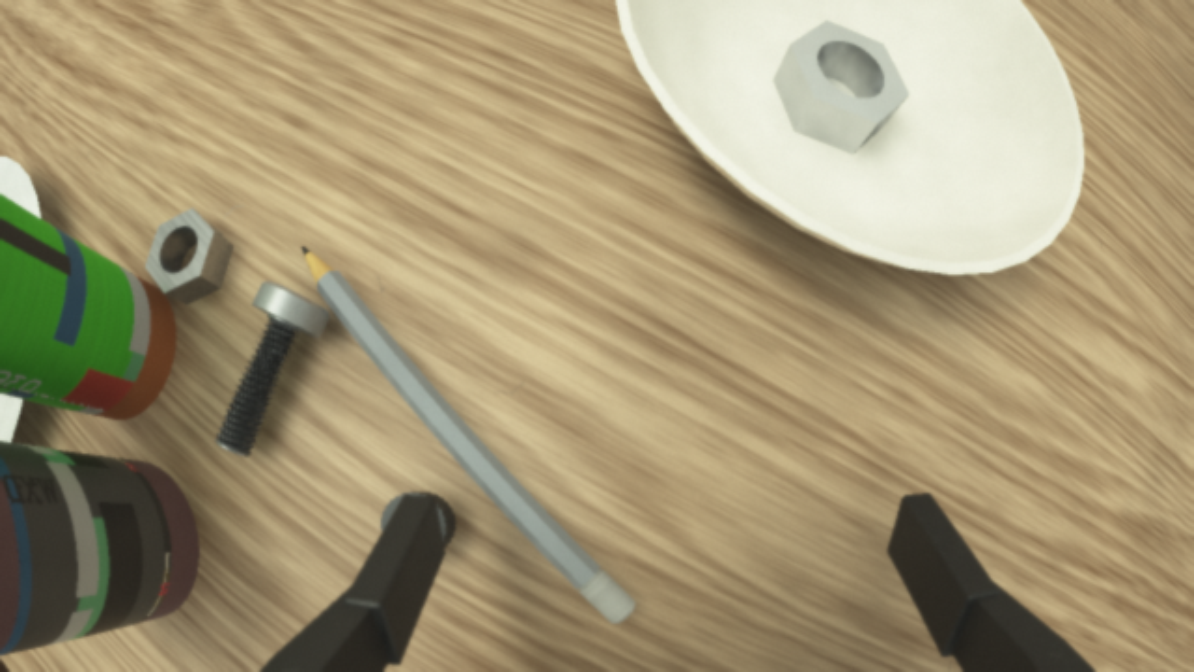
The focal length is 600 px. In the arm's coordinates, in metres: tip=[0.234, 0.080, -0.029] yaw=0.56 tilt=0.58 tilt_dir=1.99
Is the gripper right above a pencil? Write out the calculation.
Pencil: pixel (469, 447)
Spot straight below the gripper: (649, 522)
Gap right in the image ≈ -0.049 m
Gap up in the image ≈ 0.019 m
Image right, in the arm's axes = (cos(yaw), sin(yaw)) = (cos(0.56), sin(0.56)) = (0.847, 0.531)
Image up, in the arm's axes = (-sin(yaw), cos(yaw)) = (-0.531, 0.847)
Move = gap right × image right + gap up × image up = -0.049 × (0.847, 0.531) + 0.019 × (-0.531, 0.847) = (-0.052, -0.010) m
Target = tip + move = (0.234, 0.080) + (-0.052, -0.010) = (0.182, 0.070) m
Distance to move = √((-0.052)² + (-0.010)²) = 0.053 m
Lined up (within 0.02 m)? 0.053 ≥ 0.02, so no
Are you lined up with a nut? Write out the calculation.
Nut: pixel (847, 68)
Spot straight below the gripper: (649, 522)
Gap right in the image ≈ 0.071 m
Gap up in the image ≈ 0.150 m
Image right, in the arm's axes = (cos(yaw), sin(yaw)) = (cos(0.56), sin(0.56)) = (0.847, 0.531)
Image up, in the arm's axes = (-sin(yaw), cos(yaw)) = (-0.531, 0.847)
Move = gap right × image right + gap up × image up = 0.071 × (0.847, 0.531) + 0.150 × (-0.531, 0.847) = (-0.020, 0.165) m
Target = tip + move = (0.234, 0.080) + (-0.020, 0.165) = (0.214, 0.245) m
Distance to move = √((-0.020)² + 0.165²) = 0.166 m
Lined up (within 0.02 m)? 0.166 ≥ 0.02, so no
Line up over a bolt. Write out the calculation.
Bolt: pixel (267, 363)
Spot straight below the gripper: (649, 522)
Gap right in the image ≈ -0.108 m
Gap up in the image ≈ 0.038 m
Image right, in the arm's axes = (cos(yaw), sin(yaw)) = (cos(0.56), sin(0.56)) = (0.847, 0.531)
Image up, in the arm's axes = (-sin(yaw), cos(yaw)) = (-0.531, 0.847)
Move = gap right × image right + gap up × image up = -0.108 × (0.847, 0.531) + 0.038 × (-0.531, 0.847) = (-0.112, -0.025) m
Target = tip + move = (0.234, 0.080) + (-0.112, -0.025) = (0.122, 0.055) m
Distance to move = √((-0.112)² + (-0.025)²) = 0.115 m
Lined up before moving (within 0.02 m)? 0.115 ≥ 0.02, so no
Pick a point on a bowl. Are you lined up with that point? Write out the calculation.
Bowl: pixel (924, 168)
Spot straight below the gripper: (649, 522)
Gap right in the image ≈ 0.099 m
Gap up in the image ≈ 0.117 m
Image right, in the arm's axes = (cos(yaw), sin(yaw)) = (cos(0.56), sin(0.56)) = (0.847, 0.531)
Image up, in the arm's axes = (-sin(yaw), cos(yaw)) = (-0.531, 0.847)
Move = gap right × image right + gap up × image up = 0.099 × (0.847, 0.531) + 0.117 × (-0.531, 0.847) = (0.022, 0.152) m
Target = tip + move = (0.234, 0.080) + (0.022, 0.152) = (0.256, 0.232) m
Distance to move = √(0.022² + 0.152²) = 0.154 m
Lined up (within 0.02 m)? 0.154 ≥ 0.02, so no
